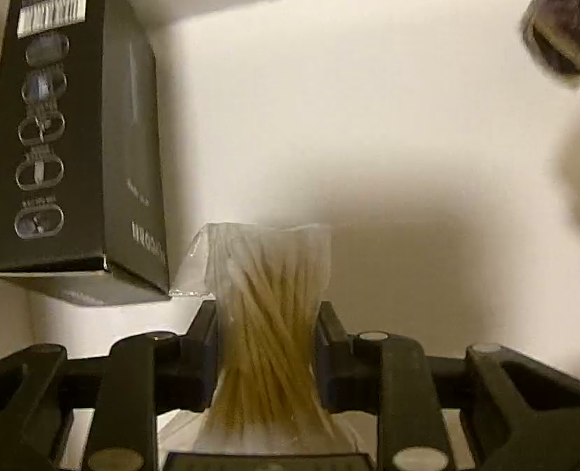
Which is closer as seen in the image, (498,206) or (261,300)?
(261,300)

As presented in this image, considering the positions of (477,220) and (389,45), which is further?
(389,45)

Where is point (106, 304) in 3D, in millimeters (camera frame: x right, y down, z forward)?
(-77, 30, 210)

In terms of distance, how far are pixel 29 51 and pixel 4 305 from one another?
100 mm

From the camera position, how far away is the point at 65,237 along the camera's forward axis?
143 mm

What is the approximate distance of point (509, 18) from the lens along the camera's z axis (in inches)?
9.74

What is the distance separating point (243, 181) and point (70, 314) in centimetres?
9.8

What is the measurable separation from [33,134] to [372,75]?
15.9 centimetres

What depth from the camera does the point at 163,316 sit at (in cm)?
21.4

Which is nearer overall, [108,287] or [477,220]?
[108,287]

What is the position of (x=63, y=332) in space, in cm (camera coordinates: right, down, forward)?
(-9.9, 4.5, 21.2)

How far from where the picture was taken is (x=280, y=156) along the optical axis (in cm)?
23.2

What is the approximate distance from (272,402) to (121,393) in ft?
0.178

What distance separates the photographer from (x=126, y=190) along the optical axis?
17.0 centimetres

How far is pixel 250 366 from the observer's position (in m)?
0.131

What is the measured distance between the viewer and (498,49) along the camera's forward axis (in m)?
0.243

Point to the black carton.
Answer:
[71,135]

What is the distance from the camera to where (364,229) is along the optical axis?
222 millimetres
